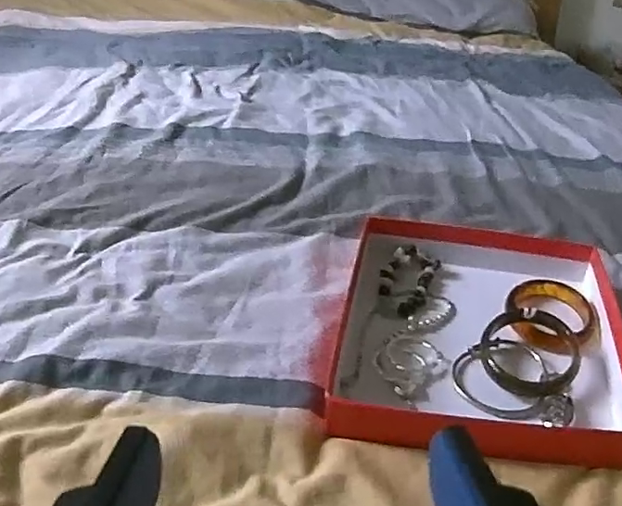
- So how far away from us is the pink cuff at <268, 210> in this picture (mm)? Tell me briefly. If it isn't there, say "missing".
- missing
